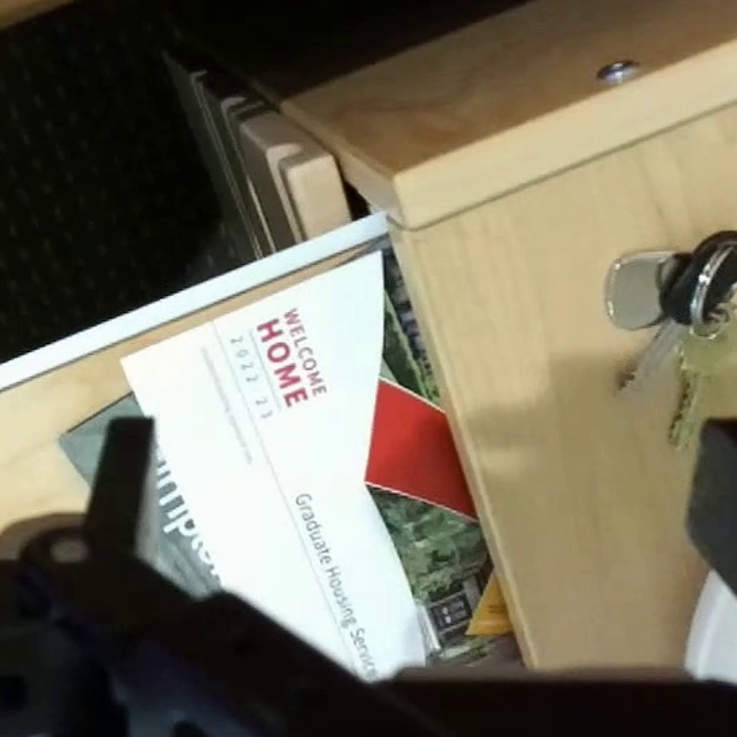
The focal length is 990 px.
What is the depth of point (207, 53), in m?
0.704
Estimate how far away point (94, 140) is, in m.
1.021
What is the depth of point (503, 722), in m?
0.090
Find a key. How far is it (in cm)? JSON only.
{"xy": [721, 338], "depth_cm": 33.2}
